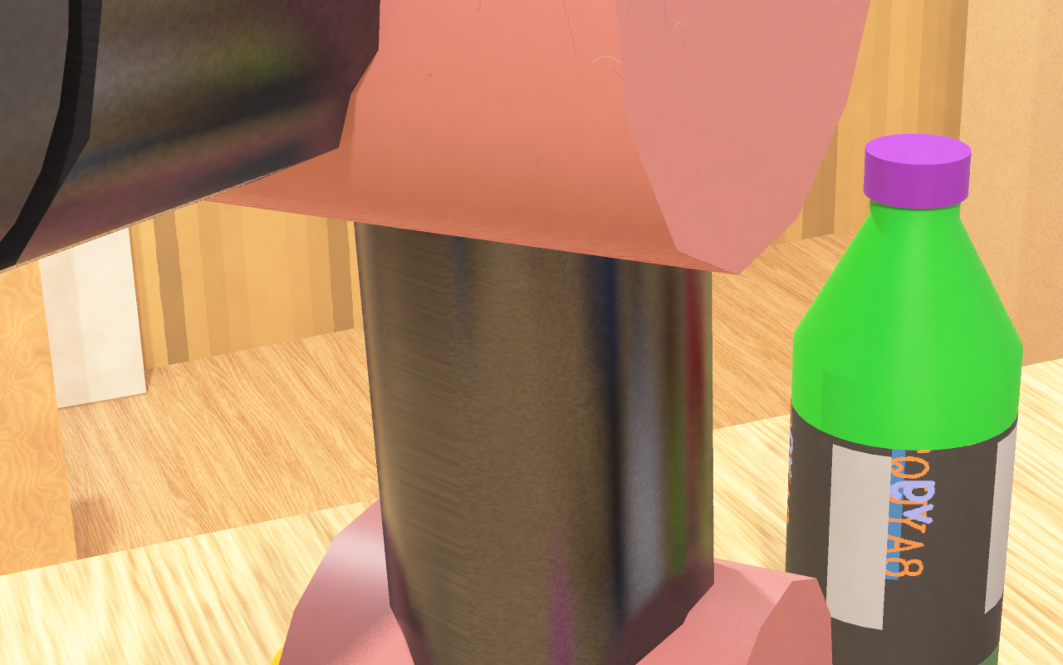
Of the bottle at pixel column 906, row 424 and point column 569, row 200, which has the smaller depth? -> point column 569, row 200
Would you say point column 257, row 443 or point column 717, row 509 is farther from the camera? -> point column 257, row 443
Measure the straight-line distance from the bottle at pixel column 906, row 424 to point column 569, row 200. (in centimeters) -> 39.0
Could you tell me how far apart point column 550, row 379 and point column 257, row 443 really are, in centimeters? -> 232.0
